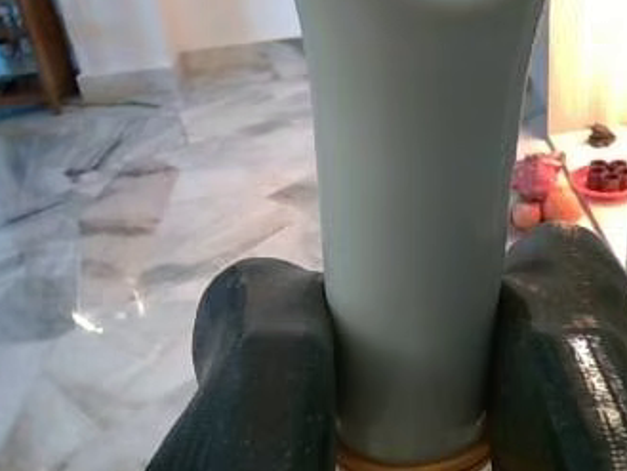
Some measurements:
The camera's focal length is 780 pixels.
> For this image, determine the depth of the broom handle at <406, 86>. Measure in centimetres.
~6.9 centimetres
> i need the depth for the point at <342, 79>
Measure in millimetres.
~71 millimetres
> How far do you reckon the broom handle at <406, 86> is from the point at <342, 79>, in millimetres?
~6 millimetres
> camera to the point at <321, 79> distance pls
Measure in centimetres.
~7.4 centimetres
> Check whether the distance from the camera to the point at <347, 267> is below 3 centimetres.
no
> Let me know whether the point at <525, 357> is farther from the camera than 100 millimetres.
no
